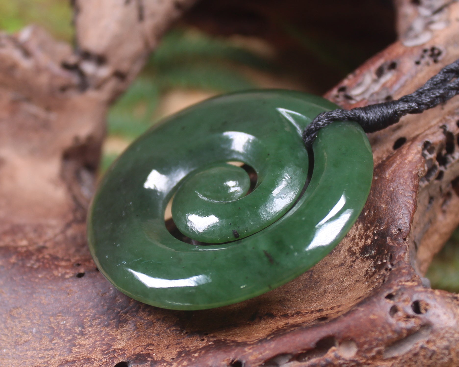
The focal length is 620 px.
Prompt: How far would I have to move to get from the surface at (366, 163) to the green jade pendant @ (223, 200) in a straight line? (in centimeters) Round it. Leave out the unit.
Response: 2

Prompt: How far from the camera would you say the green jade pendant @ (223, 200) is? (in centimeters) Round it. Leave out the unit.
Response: 9

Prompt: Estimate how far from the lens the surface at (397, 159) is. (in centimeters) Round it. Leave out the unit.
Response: 9

